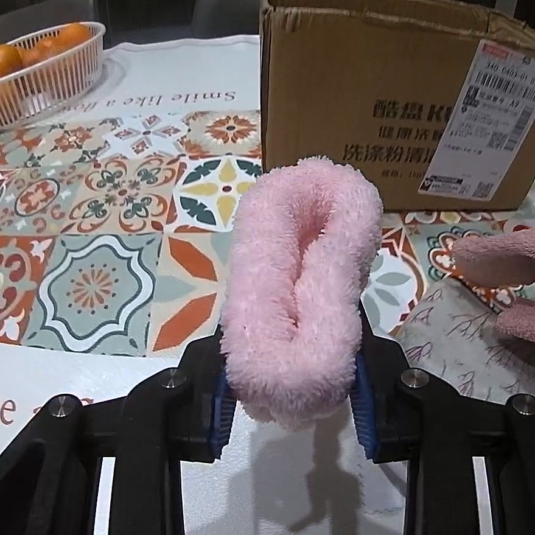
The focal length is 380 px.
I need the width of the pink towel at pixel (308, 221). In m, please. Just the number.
0.035
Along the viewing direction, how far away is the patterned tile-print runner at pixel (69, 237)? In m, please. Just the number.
0.249
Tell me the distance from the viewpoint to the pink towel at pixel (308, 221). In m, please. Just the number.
0.116
